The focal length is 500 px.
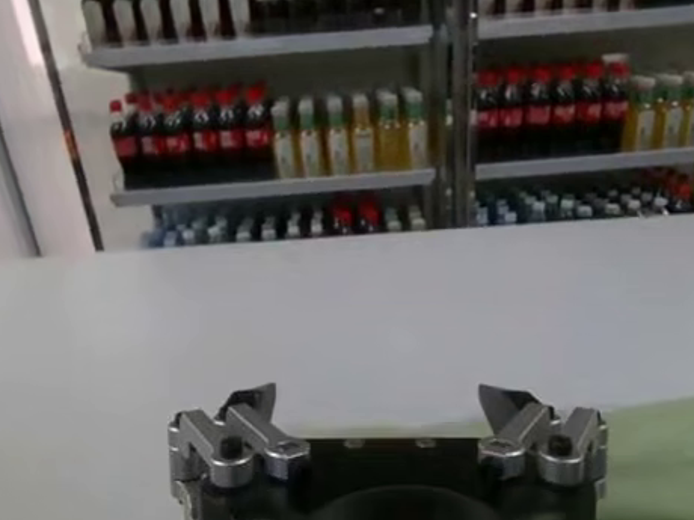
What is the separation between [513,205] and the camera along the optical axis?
4.991 ft

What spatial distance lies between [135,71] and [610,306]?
1.541 metres

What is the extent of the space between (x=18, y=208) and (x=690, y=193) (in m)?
2.350

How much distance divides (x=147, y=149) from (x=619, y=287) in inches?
47.20

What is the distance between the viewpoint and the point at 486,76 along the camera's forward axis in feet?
4.305

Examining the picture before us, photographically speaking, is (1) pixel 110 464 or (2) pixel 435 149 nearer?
(1) pixel 110 464

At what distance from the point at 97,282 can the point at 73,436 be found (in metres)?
0.295

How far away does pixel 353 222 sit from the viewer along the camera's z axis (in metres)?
1.476

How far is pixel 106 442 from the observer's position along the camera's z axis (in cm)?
34.8

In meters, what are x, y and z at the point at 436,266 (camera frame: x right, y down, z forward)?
(0.106, 0.007, 0.587)

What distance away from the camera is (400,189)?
63.07 inches

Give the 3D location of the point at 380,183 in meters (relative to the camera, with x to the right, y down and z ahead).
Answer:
(0.092, -0.208, 1.363)

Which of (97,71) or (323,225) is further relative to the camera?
(97,71)

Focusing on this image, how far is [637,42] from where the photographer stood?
5.190 ft

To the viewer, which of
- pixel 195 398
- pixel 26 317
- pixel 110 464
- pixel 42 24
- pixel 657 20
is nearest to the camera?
pixel 110 464

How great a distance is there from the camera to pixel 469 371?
395 millimetres

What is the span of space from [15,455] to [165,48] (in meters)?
1.138

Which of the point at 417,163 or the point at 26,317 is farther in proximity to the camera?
the point at 417,163

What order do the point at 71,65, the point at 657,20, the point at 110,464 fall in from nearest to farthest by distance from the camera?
the point at 110,464
the point at 657,20
the point at 71,65

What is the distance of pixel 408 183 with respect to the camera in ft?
4.466

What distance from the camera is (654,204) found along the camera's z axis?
1421mm

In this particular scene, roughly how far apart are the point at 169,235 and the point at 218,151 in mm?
294

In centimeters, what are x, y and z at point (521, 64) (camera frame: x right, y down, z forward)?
(52.4, -58.8, 150.4)
